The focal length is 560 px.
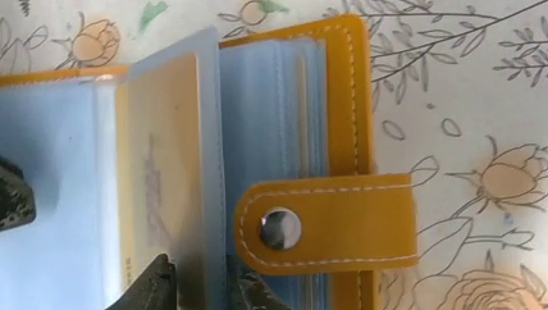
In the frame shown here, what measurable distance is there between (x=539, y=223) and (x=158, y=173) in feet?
0.343

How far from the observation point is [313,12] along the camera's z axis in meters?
0.175

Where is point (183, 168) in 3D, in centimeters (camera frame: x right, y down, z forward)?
(-2.3, 0.3, 13.9)

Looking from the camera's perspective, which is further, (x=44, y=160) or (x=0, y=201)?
(x=44, y=160)

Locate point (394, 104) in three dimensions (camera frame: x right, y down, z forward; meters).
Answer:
(0.034, -0.014, 0.169)

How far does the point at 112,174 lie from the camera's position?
17.6cm

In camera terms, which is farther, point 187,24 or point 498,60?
point 187,24

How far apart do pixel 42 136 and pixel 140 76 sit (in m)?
0.046

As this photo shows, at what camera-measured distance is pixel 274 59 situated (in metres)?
0.138

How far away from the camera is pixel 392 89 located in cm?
16.9

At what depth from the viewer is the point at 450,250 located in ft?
0.534

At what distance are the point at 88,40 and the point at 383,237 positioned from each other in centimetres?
12.7

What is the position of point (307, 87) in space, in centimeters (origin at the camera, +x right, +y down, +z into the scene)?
(0.8, -1.6, 13.8)

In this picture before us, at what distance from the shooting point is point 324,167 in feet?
0.453

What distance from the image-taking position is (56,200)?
178mm

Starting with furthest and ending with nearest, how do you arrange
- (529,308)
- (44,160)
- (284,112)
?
(44,160), (529,308), (284,112)

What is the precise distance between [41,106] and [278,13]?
0.084m

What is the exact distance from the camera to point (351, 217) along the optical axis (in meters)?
0.126

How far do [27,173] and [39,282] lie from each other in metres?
0.038

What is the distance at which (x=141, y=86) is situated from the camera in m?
0.160

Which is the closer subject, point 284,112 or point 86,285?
point 284,112

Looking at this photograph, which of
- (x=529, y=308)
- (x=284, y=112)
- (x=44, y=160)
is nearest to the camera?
(x=284, y=112)

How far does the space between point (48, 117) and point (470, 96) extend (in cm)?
13.2
